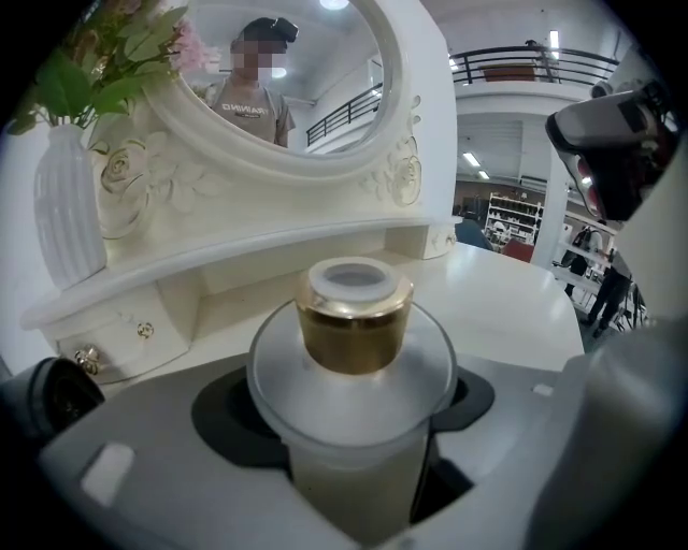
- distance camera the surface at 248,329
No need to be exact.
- 6 in
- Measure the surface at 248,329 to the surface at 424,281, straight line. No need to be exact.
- 10 in
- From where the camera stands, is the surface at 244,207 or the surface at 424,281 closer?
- the surface at 244,207
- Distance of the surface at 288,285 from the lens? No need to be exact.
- 9 in
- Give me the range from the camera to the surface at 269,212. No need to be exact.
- 8 in
